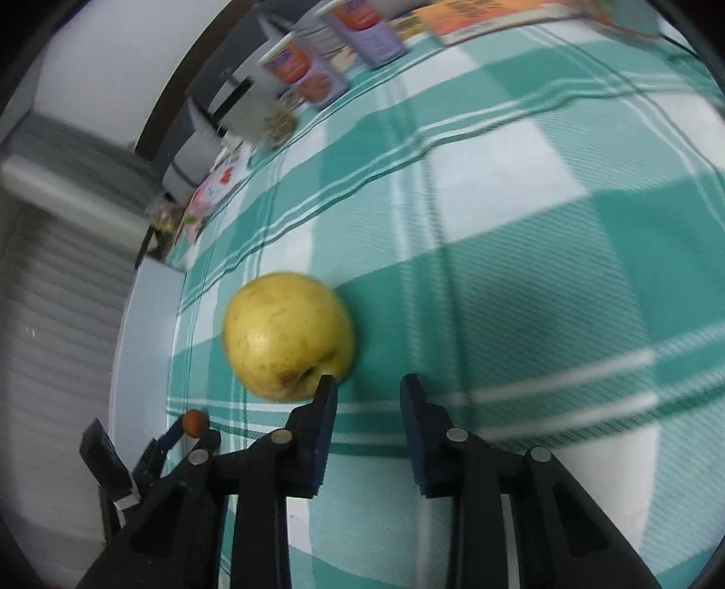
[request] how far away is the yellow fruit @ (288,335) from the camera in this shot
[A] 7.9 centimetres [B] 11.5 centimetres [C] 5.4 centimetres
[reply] [B]
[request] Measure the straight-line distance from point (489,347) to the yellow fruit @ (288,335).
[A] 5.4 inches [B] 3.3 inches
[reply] [B]
